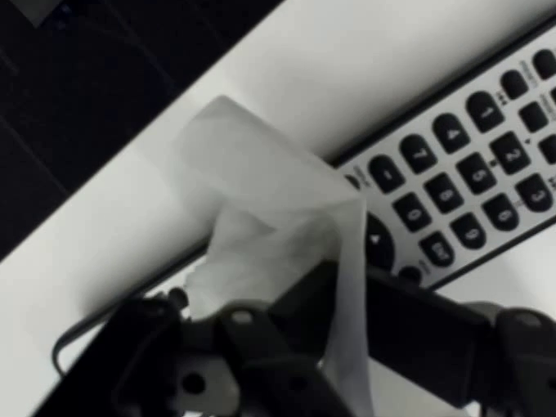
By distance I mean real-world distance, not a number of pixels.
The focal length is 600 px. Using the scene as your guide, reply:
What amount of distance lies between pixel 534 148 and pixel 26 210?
0.99 metres

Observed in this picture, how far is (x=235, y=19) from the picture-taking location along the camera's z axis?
91.1 cm

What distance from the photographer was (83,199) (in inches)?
7.59

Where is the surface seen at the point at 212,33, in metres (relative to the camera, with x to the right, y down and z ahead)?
(-0.101, -0.268, 0.918)

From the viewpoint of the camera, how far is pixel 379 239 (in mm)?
177

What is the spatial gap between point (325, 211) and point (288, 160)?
0.056ft

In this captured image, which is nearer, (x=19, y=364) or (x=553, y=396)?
(x=553, y=396)

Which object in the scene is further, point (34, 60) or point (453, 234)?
point (34, 60)

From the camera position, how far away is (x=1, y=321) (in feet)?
0.68

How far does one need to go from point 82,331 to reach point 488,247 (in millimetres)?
128

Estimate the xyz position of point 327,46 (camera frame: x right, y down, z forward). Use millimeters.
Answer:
(14, -47, 175)

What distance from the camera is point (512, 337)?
11.6 centimetres

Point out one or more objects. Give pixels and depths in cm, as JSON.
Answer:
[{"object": "thin white paper towel", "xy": [264, 171], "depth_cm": 16.8}, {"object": "remote", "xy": [526, 130], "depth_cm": 16.8}]

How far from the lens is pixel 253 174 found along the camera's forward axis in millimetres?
171

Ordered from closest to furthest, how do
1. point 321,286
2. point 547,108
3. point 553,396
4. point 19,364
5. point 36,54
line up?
point 553,396
point 321,286
point 547,108
point 19,364
point 36,54

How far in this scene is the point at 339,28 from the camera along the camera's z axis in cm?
17.4

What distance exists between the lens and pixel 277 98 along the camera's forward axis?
0.592 feet
